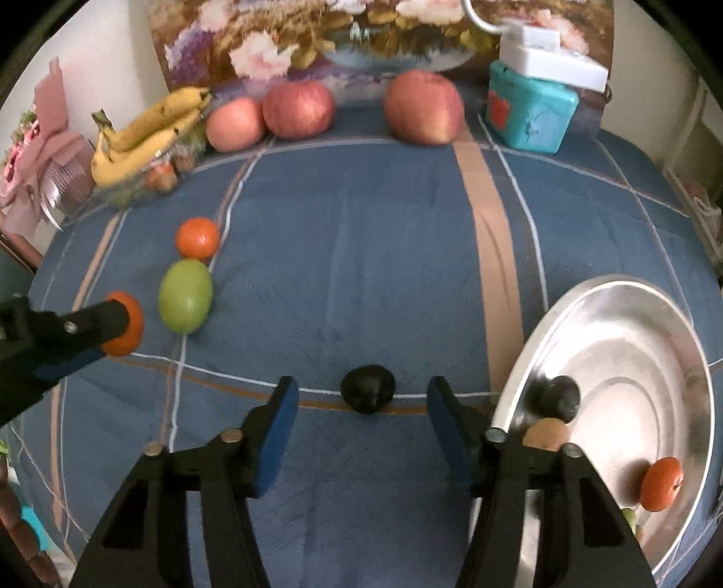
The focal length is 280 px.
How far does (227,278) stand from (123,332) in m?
0.09

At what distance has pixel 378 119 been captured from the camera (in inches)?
10.01

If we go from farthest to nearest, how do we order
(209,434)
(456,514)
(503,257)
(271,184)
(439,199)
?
1. (271,184)
2. (439,199)
3. (503,257)
4. (209,434)
5. (456,514)

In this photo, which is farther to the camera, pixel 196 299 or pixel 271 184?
pixel 271 184

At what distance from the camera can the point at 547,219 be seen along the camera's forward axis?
171 mm

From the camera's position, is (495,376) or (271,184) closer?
(495,376)

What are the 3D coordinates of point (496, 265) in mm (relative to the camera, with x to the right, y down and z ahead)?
(86, -28, 159)

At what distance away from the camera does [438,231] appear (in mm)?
175

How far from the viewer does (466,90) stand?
23.2cm

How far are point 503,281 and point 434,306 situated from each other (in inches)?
1.93

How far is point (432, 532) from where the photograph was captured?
106 mm

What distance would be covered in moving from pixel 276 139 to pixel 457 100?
0.19 meters

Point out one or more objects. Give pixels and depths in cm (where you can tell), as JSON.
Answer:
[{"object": "steel plate", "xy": [632, 376]}, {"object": "teal box", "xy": [531, 113], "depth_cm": 17.4}, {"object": "dark plum", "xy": [367, 388], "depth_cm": 12.4}, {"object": "brown fruit", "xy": [546, 433], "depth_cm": 10.3}, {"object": "tangerine", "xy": [662, 483]}]

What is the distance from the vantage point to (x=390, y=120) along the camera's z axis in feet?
0.70

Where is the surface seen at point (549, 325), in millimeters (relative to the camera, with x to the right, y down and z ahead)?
(92, 7, 112)

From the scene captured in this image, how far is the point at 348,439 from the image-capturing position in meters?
0.13

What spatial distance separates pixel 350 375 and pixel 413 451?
0.05 meters

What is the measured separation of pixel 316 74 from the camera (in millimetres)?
235
